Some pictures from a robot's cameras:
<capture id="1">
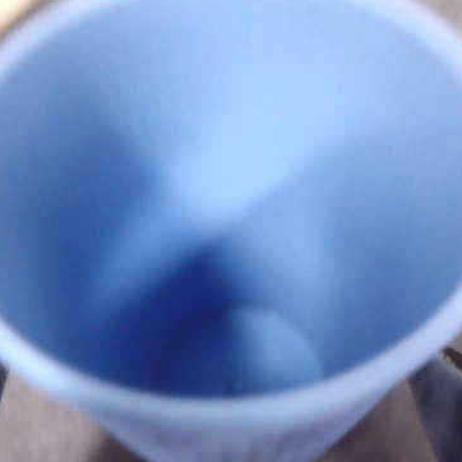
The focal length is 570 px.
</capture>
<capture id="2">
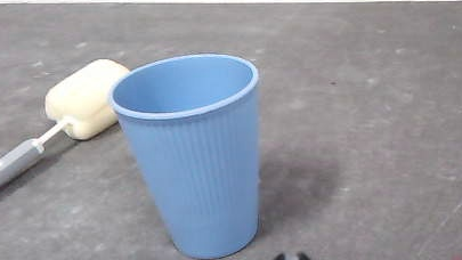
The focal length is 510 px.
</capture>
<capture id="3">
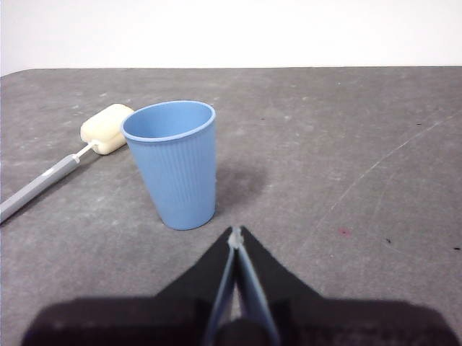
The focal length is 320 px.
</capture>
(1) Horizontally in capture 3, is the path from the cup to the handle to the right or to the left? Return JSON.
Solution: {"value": "left"}
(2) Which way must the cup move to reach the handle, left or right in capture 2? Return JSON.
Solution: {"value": "left"}
